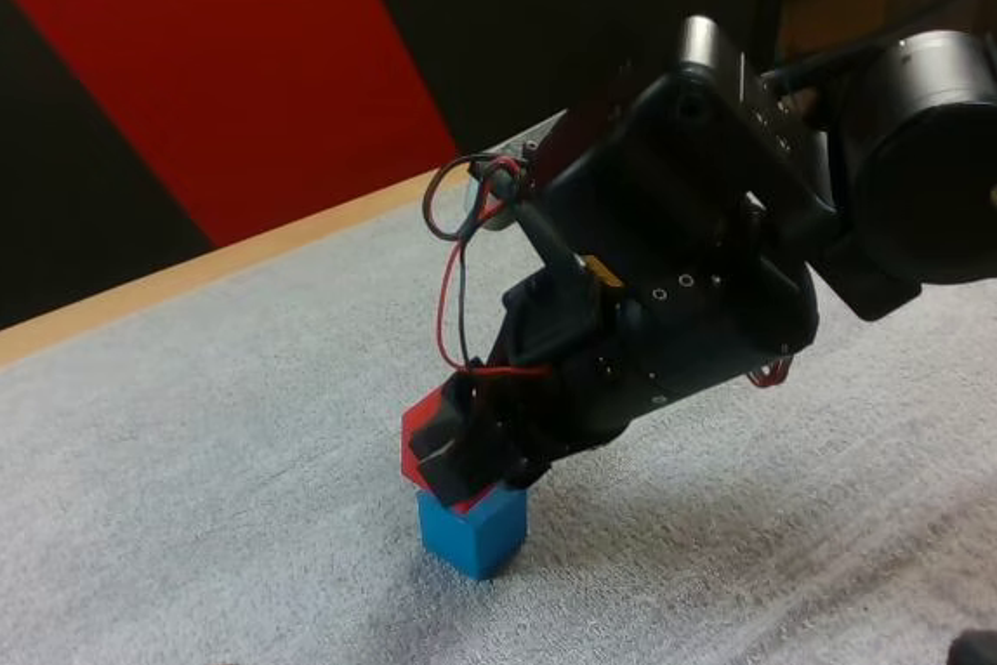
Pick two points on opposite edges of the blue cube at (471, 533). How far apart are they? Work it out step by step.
Real size ≈ 5.2 cm
Opposite edges: (421, 533), (525, 533)
Apparent size = 525 − 421 = 104 px
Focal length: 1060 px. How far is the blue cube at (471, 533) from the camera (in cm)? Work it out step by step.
Depth = focal length × real size / apparent size = 1060 × 5.2 / 104 = 53.0 cm
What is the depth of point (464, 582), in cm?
52.3
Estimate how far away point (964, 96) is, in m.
0.288
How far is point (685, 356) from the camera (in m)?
0.362
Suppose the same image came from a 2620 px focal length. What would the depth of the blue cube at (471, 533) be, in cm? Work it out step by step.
Depth = focal length × real size / apparent size = 2620 × 5.2 / 104 = 131.0 cm
